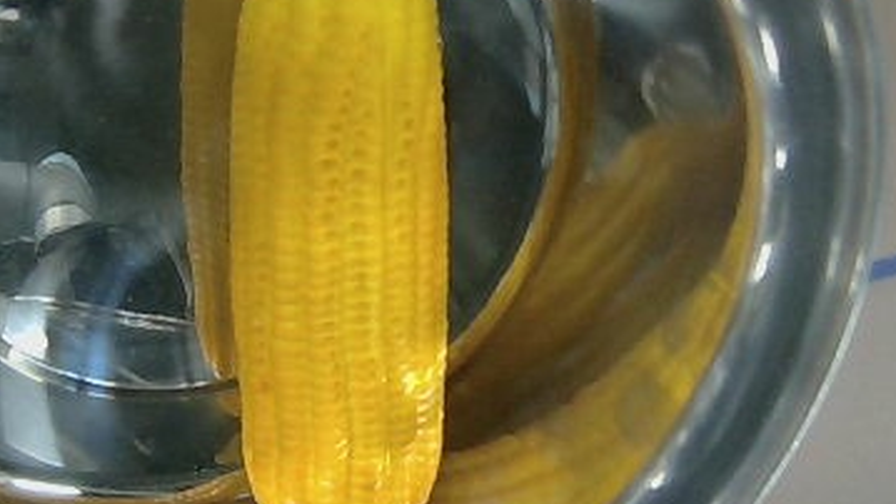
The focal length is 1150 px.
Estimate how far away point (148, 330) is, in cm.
29.9
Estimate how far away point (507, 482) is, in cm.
28.8
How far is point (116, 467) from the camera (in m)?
0.298
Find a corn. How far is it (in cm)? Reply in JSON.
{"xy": [340, 175], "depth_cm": 23.1}
